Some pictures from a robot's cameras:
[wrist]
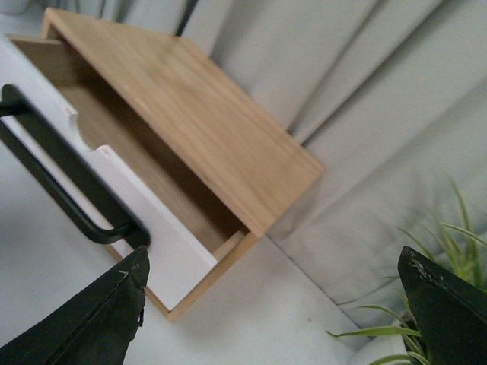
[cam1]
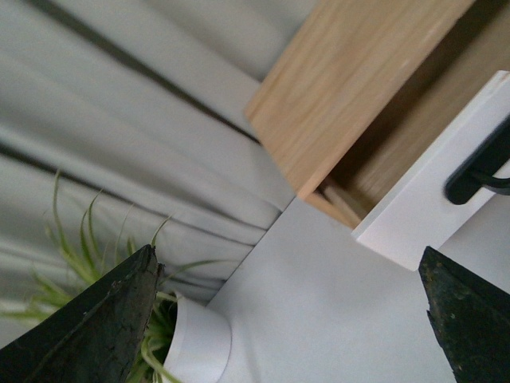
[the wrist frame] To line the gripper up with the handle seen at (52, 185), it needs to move 6.4 in left.
